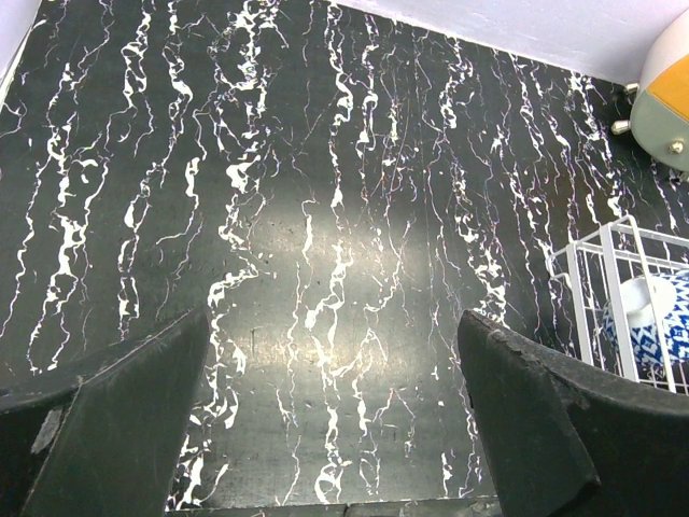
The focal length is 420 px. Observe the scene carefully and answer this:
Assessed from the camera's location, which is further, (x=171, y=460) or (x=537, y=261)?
(x=537, y=261)

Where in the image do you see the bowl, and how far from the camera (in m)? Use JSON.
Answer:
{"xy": [644, 343], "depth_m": 0.458}

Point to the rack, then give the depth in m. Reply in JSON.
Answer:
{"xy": [614, 269], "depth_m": 0.486}

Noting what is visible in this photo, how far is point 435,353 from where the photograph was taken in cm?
50.1

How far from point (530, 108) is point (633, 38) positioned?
237mm

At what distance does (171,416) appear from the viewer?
11.4 cm

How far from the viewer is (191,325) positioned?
135mm

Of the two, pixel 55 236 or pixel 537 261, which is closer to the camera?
pixel 55 236

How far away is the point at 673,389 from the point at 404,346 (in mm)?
264

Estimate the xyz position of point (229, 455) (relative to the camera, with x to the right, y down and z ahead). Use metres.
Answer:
(-0.102, 0.185, 0.402)

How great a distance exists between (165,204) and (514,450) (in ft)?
1.467

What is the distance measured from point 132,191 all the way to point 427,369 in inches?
15.37

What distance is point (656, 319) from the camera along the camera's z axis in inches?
17.26

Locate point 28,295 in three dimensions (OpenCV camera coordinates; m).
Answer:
(-0.294, 0.033, 0.398)

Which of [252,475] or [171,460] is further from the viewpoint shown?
[252,475]

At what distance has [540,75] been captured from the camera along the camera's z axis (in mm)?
755

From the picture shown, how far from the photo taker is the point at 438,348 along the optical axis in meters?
0.505

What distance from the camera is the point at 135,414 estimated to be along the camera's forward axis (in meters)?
0.093

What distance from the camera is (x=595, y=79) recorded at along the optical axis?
0.801 metres
